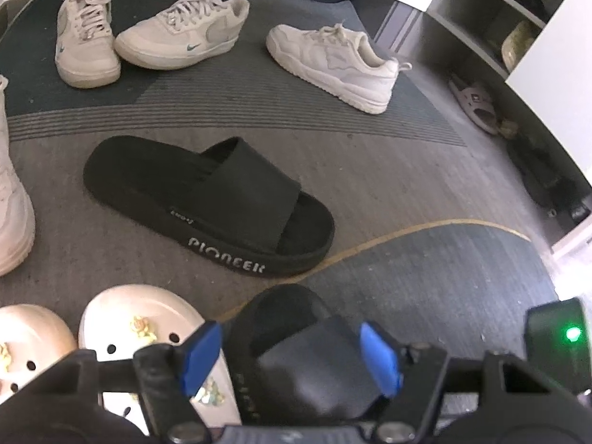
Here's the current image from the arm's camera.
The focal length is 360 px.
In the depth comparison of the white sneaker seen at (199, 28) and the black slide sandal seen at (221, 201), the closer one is the black slide sandal.
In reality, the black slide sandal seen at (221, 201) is 12.0 centimetres wide.
